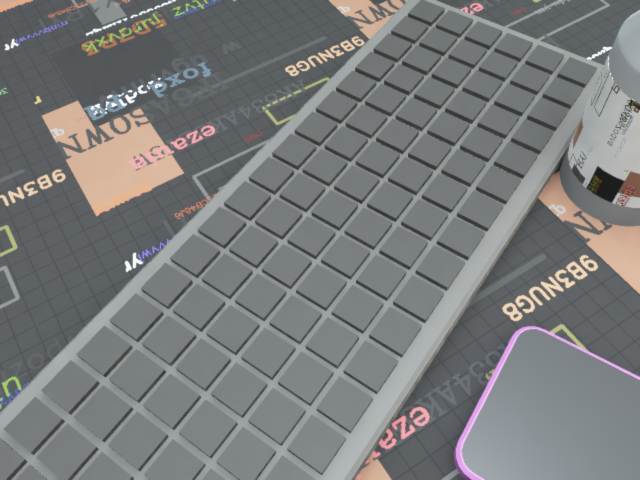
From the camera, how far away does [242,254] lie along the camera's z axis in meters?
0.29

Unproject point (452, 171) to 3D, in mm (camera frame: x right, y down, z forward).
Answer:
(65, -34, 315)

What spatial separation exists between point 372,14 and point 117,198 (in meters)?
0.20

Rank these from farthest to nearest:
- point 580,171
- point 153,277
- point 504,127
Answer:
point 504,127, point 580,171, point 153,277

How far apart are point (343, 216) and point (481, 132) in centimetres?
8.8

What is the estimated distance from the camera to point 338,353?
263 millimetres

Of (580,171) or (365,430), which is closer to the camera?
(365,430)

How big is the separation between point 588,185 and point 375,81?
124 mm

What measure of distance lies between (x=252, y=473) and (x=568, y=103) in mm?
244

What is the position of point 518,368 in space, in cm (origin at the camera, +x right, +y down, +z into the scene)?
(8.2, 5.3, 26.7)

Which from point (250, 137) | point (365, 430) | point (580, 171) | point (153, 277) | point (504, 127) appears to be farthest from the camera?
point (250, 137)

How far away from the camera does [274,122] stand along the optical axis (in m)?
0.36

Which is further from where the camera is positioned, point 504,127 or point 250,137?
point 250,137

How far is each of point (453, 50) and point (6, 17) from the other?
0.29 m

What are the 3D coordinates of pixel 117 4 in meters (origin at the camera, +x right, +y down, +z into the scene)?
(-0.133, -0.155, 0.424)

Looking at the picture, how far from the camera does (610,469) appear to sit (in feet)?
0.80

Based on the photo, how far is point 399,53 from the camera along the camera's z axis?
364 millimetres

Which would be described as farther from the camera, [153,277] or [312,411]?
[153,277]

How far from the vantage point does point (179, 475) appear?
0.781 feet

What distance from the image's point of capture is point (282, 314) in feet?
0.90

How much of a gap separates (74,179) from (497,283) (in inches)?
8.78

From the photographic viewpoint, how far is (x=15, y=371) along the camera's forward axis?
0.922ft

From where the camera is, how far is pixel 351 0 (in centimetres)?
41.9
